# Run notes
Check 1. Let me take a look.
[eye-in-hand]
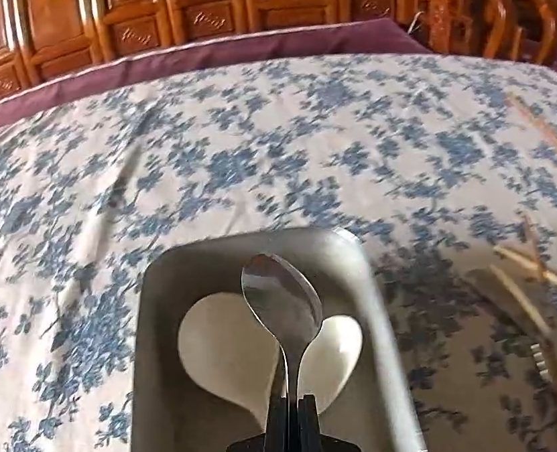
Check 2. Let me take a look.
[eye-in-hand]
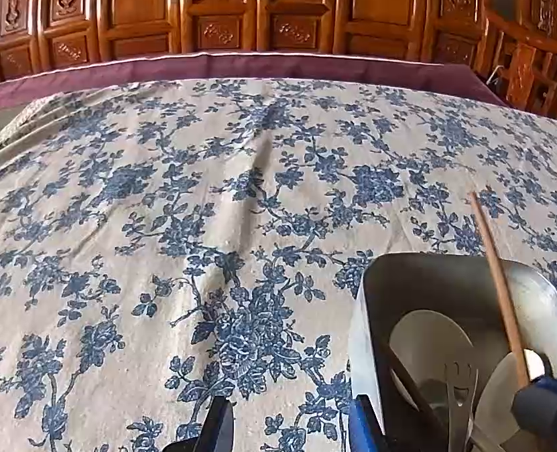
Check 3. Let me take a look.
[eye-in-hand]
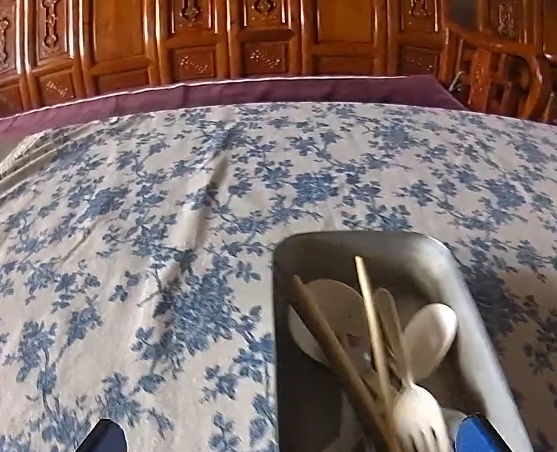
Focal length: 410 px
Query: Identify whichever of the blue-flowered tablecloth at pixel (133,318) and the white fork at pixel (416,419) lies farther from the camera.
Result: The blue-flowered tablecloth
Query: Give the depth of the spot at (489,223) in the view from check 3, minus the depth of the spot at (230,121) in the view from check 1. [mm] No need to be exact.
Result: -66mm
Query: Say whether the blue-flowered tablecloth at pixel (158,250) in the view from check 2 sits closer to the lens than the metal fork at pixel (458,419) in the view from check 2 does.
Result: Nope
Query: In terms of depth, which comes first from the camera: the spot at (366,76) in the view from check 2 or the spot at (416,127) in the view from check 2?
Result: The spot at (416,127) in the view from check 2
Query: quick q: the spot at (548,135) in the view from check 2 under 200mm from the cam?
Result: Nope
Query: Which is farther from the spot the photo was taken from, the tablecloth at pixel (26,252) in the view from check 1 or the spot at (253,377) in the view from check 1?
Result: The tablecloth at pixel (26,252) in the view from check 1
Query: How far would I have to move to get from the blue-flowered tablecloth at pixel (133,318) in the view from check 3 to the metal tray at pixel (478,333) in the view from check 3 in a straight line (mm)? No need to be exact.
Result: Approximately 239mm
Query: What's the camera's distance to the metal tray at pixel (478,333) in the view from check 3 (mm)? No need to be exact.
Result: Approximately 212mm
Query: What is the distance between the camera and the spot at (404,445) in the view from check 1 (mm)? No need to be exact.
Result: Approximately 159mm
